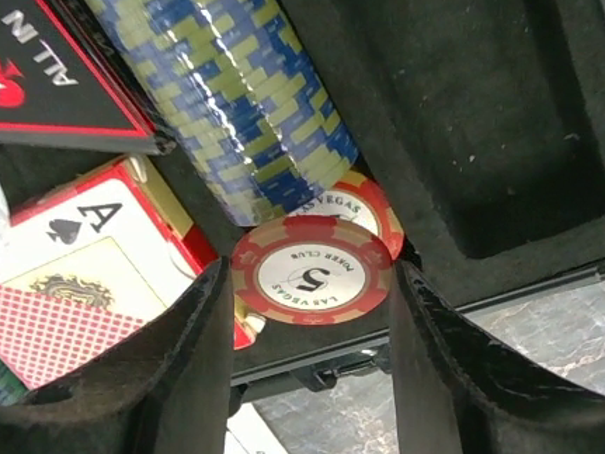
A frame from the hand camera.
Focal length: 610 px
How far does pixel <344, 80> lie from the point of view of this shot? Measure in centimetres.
14
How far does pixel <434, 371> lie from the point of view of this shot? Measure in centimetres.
8
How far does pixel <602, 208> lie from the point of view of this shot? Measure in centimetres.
15
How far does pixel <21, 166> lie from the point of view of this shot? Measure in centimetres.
17
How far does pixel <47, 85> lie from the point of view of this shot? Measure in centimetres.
15
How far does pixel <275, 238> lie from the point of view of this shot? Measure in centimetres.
14
